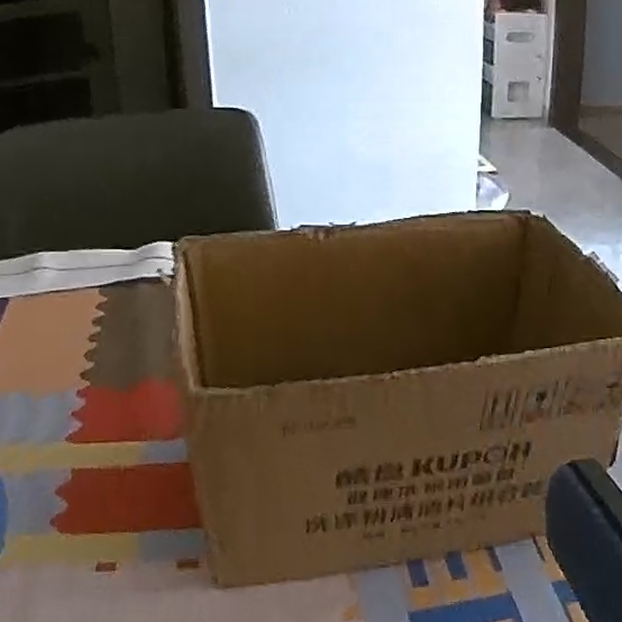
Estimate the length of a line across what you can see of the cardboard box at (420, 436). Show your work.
Physical span ≈ 20.1 cm
Endpoints: (399, 220), (433, 557)
Span in pixels = √((433 − 399)² + (557 − 220)²) = 339 px
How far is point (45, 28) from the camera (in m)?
2.659
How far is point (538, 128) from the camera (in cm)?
342.7
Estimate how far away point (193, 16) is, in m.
1.333
